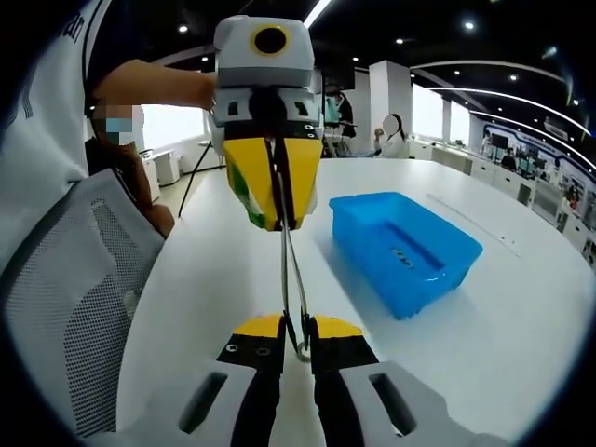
The spot at (144,150) is farther from the camera than the spot at (274,236) by 295.6 cm.
The spot at (252,144) lies at a distance from the spot at (144,150) of about 504.9 cm.
Given the spot at (222,336) and the spot at (252,144), the farther one from the lens is the spot at (222,336).
Of the two, the spot at (431,306) and the spot at (450,273), the farther is the spot at (431,306).
In camera coordinates, the spot at (424,159) has a depth of 260.7 cm.
